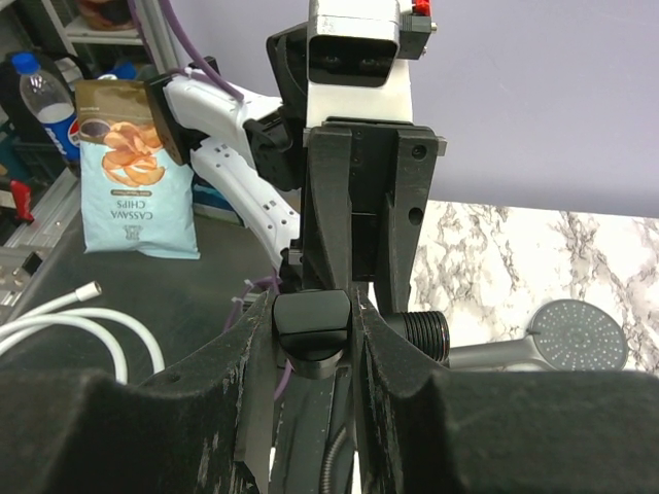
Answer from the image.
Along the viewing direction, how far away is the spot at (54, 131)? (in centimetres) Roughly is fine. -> 68 cm
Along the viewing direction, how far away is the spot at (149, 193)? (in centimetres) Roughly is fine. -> 63 cm
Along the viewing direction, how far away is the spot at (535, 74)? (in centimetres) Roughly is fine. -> 58 cm
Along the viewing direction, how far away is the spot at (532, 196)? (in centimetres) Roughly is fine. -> 75 cm
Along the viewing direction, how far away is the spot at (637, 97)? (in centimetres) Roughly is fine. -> 58 cm
